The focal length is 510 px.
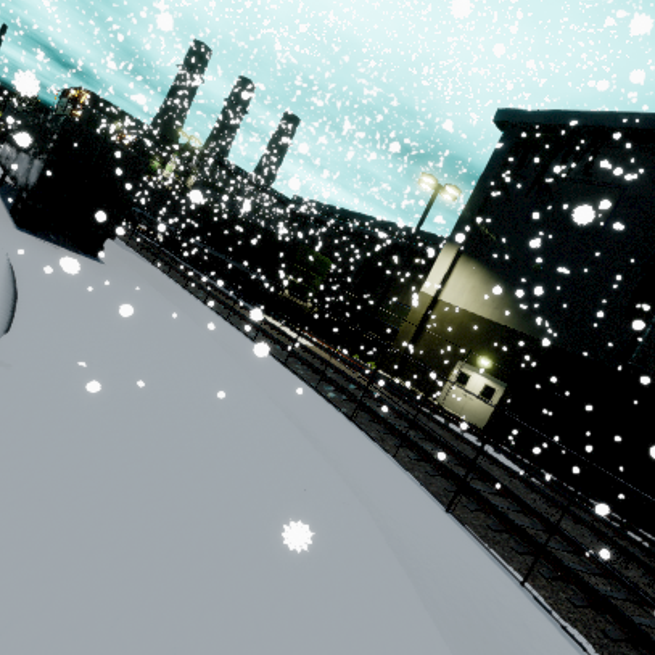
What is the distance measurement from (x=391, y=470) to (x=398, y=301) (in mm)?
23691

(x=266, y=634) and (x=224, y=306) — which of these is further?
(x=224, y=306)

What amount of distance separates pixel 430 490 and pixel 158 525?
23.4ft

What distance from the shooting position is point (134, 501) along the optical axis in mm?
4431

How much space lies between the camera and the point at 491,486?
42.3ft

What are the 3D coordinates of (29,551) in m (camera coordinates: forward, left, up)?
(3.28, 1.98, -1.49)

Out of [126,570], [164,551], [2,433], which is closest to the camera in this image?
[126,570]

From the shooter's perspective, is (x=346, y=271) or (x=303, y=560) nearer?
(x=303, y=560)

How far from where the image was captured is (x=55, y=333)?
7.69m

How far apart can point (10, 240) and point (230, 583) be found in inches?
490

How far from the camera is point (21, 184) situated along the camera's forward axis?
1744 centimetres

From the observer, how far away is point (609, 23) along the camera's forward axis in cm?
1109

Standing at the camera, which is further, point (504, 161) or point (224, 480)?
point (504, 161)

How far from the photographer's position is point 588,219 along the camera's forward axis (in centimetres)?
318

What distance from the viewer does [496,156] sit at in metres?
28.9

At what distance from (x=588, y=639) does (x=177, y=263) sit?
27642 millimetres

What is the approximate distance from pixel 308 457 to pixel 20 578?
205 inches

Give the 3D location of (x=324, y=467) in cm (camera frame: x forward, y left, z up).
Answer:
(788, 7, -217)

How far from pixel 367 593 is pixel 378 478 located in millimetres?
4475

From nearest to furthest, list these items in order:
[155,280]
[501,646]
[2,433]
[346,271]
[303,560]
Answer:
[2,433] → [303,560] → [501,646] → [155,280] → [346,271]

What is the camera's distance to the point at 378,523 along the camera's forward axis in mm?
7499

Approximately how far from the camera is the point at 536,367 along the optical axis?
79.6 ft

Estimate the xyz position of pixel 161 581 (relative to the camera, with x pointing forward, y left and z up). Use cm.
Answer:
(362, 121, -185)
